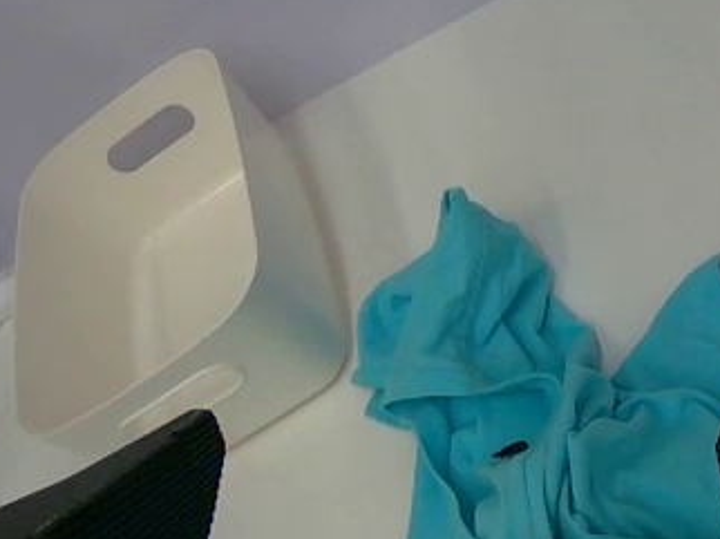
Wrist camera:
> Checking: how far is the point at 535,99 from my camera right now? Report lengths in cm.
It's 64 cm away.
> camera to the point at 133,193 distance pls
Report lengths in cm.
79 cm.
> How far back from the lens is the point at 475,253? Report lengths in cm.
Roughly 51 cm.
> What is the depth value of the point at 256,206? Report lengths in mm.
I'd say 564 mm.
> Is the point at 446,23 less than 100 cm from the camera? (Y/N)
Y
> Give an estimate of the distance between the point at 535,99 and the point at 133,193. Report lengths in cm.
Roughly 36 cm.
